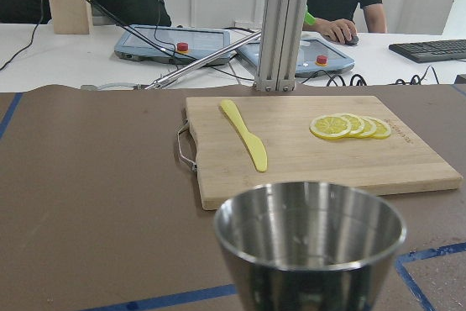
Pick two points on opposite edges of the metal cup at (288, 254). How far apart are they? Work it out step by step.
Real size ≈ 4.5 cm
Endpoints: (223, 254), (394, 254)
Size in pixels = 394 - 223 = 171 px
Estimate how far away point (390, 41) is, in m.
1.446
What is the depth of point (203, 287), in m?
0.333
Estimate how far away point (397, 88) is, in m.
0.775
